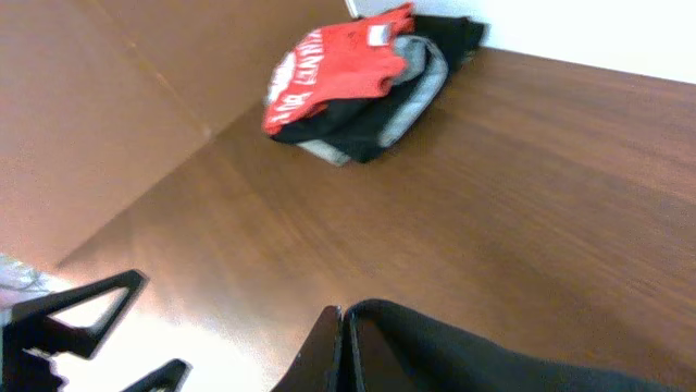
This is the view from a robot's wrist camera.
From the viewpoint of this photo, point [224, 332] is 415mm away.
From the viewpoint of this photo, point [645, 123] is 372mm away.
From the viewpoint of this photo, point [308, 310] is 390mm away.
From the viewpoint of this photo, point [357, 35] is 567mm away.
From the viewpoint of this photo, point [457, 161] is 442mm away.
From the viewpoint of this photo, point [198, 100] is 709mm away.
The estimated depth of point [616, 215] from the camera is 325mm.
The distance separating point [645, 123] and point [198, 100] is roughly 711mm.
